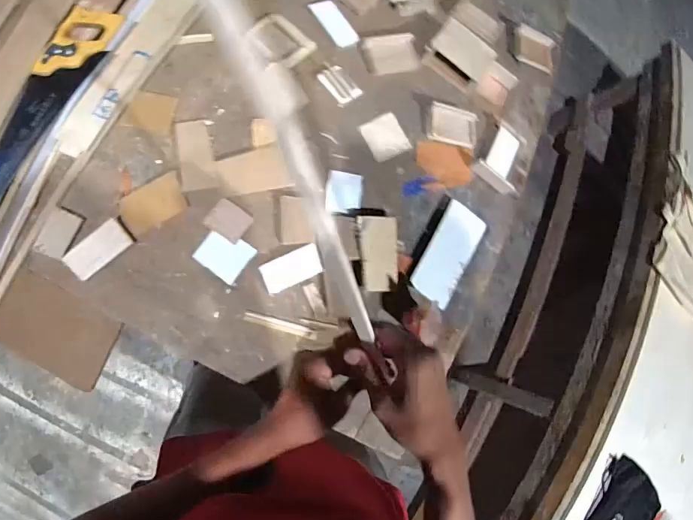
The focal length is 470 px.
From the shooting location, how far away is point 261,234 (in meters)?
0.67

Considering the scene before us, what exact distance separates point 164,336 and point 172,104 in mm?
352

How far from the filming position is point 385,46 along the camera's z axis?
2.410 feet

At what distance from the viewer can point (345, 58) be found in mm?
727

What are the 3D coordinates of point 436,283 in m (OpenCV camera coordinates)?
(0.142, 0.035, 0.716)

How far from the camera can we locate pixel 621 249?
1096 mm

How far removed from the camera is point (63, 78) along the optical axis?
0.57m

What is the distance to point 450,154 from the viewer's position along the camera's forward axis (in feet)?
2.49

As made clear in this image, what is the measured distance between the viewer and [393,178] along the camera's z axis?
738 millimetres

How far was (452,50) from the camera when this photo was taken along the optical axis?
28.91 inches

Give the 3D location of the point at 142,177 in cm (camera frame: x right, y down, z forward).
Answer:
(-29.5, -12.8, 63.3)

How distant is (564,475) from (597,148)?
1.16 m

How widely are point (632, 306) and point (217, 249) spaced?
0.92 meters

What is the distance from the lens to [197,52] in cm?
66.3

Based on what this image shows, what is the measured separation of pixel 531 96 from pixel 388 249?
45.7cm

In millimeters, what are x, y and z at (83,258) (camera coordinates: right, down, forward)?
(-370, -8, 585)

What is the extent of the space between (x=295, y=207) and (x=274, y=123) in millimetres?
139

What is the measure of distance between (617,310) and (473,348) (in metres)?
0.57
